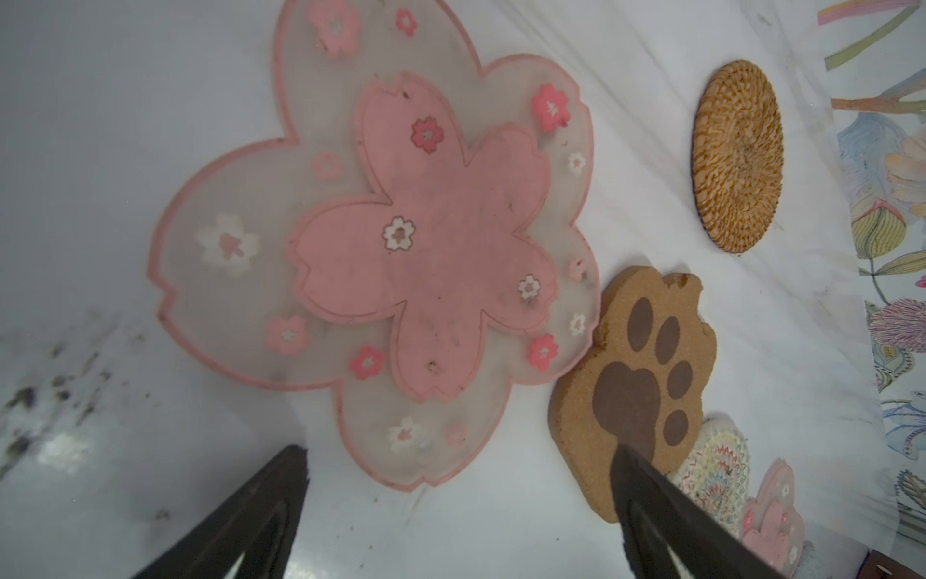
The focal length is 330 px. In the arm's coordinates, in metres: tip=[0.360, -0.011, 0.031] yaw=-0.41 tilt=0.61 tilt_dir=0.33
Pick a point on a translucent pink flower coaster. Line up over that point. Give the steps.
Translucent pink flower coaster: pixel (374, 262)
Where the gripper would land: (423, 431)
Offset right in the picture ≈ -0.017 m
Offset up in the picture ≈ 0.056 m
Picture right, in the arm's axes = (cos(yaw), sin(yaw)) = (cos(-0.41), sin(-0.41)) = (0.917, -0.399)
Picture up, in the arm's axes = (-sin(yaw), cos(yaw)) = (0.399, 0.917)
Move = offset right × picture right + offset up × picture up = -0.017 × (0.917, -0.399) + 0.056 × (0.399, 0.917) = (0.007, 0.058) m
Goal = tip + move = (0.360, -0.011) + (0.007, 0.058) = (0.367, 0.047) m
Length of the move = √(0.007² + 0.058²) = 0.058 m
Already lined up (within 0.02 m)? 0.058 ≥ 0.02, so no
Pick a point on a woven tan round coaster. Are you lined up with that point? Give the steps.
Woven tan round coaster: pixel (738, 151)
Where the gripper would land: (423, 431)
Offset right in the picture ≈ 0.203 m
Offset up in the picture ≈ 0.118 m
Picture right, in the arm's axes = (cos(yaw), sin(yaw)) = (cos(-0.41), sin(-0.41)) = (0.917, -0.399)
Picture up, in the arm's axes = (-sin(yaw), cos(yaw)) = (0.399, 0.917)
Move = offset right × picture right + offset up × picture up = 0.203 × (0.917, -0.399) + 0.118 × (0.399, 0.917) = (0.233, 0.027) m
Goal = tip + move = (0.360, -0.011) + (0.233, 0.027) = (0.593, 0.016) m
Length of the move = √(0.233² + 0.027²) = 0.235 m
Lined up (within 0.02 m)? 0.235 ≥ 0.02, so no
